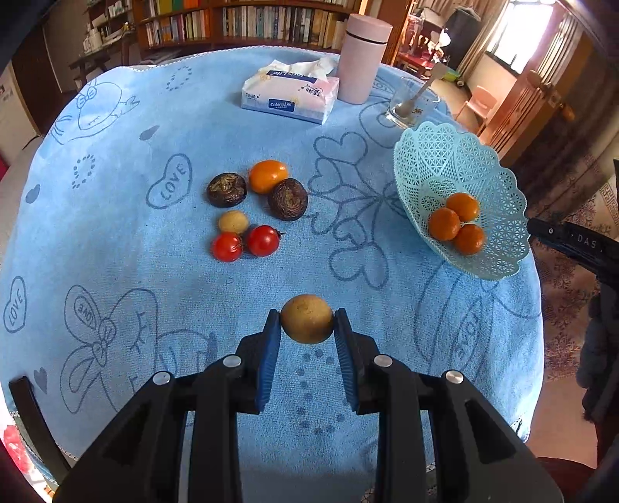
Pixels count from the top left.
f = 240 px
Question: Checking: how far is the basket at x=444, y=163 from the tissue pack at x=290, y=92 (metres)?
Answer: about 0.233 metres

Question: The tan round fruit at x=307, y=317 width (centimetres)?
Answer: about 2.6 centimetres

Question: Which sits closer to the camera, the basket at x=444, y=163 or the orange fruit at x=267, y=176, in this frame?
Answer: the orange fruit

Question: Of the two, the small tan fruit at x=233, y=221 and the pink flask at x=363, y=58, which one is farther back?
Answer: the pink flask

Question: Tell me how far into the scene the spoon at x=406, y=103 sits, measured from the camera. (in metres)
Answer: about 0.287 metres

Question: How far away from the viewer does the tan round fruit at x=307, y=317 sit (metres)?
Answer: about 0.109 metres

